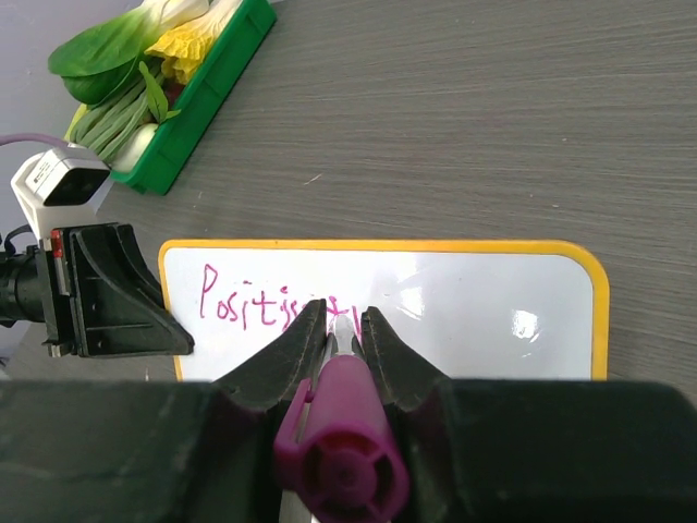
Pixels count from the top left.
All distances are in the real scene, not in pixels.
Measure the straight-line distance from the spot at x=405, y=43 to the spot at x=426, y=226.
About 0.25 meters.
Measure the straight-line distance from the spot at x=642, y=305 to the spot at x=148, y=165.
About 0.57 meters.
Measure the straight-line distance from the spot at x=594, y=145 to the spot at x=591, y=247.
About 0.09 meters.
